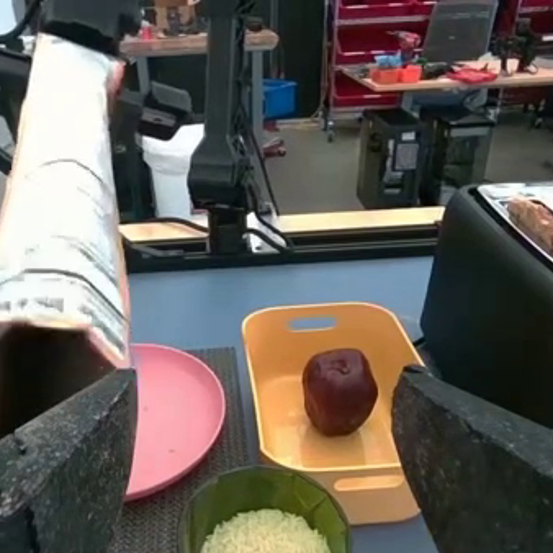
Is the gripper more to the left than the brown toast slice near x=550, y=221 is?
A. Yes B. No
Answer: A.
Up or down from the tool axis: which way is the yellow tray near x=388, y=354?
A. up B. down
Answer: B.
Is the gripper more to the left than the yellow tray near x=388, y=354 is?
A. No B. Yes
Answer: B.
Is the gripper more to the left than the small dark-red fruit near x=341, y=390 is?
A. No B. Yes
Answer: B.
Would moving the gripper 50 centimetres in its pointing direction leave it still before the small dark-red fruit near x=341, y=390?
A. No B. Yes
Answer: A.
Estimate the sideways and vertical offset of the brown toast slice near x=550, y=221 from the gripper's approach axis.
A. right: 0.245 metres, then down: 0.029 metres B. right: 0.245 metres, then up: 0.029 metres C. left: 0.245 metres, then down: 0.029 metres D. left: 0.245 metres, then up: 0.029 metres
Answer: A.
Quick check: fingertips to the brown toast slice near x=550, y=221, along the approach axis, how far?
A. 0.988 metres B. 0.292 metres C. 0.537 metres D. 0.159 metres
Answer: B.
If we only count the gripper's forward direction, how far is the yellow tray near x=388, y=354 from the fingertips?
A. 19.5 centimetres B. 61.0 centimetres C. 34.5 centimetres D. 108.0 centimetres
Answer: C.
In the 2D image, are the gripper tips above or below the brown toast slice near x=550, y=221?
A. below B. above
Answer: A.
